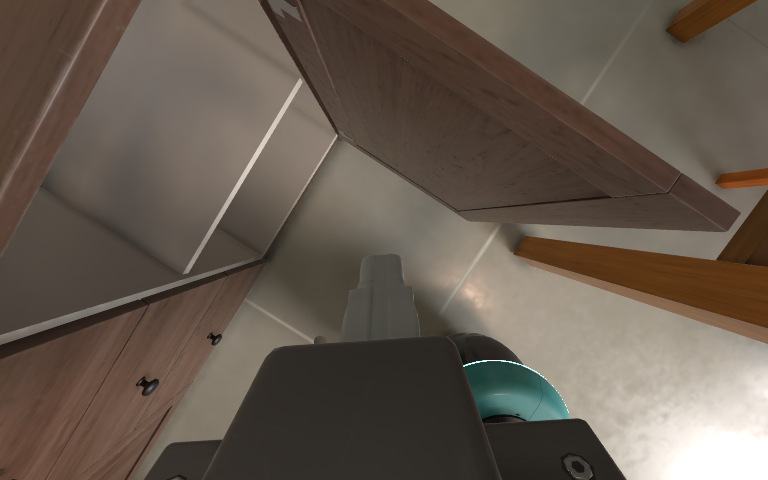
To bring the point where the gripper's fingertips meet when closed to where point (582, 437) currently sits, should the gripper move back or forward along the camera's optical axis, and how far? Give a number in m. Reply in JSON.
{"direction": "back", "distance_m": 0.115}

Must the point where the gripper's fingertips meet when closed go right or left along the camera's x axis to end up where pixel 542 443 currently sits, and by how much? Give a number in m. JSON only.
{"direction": "right", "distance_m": 0.029}

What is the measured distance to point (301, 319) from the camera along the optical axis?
1.025 m

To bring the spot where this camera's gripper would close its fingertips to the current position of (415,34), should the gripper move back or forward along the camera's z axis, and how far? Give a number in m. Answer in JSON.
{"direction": "forward", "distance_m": 0.057}

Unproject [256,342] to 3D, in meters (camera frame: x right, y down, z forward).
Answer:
(-0.439, 0.353, 1.032)

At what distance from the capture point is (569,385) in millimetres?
1035

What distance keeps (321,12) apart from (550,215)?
370 millimetres

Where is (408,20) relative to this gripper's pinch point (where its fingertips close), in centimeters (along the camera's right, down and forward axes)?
(1.8, -17.3, 4.7)

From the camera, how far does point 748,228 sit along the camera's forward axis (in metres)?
0.409

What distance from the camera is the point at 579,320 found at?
101.8 centimetres

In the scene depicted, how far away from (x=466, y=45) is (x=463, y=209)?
0.610 metres

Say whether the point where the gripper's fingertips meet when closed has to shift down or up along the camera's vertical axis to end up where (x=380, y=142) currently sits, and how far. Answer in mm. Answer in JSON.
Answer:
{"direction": "up", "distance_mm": 228}

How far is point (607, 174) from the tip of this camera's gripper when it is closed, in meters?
0.210

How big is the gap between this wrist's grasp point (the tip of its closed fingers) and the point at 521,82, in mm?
169

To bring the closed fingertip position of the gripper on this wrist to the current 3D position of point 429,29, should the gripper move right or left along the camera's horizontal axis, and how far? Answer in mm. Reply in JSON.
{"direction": "right", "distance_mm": 33}

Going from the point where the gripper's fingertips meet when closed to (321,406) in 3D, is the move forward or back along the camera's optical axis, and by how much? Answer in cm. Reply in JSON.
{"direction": "back", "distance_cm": 13.0}

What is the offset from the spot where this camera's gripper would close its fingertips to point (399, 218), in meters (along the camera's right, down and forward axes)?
(0.052, -0.087, 0.829)

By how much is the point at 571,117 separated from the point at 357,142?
0.665 meters

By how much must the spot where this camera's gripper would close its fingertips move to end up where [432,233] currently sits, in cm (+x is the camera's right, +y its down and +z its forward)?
(16.3, -3.7, 83.2)

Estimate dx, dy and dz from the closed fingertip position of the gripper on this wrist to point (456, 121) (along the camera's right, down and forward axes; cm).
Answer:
(8.0, -14.6, 16.1)
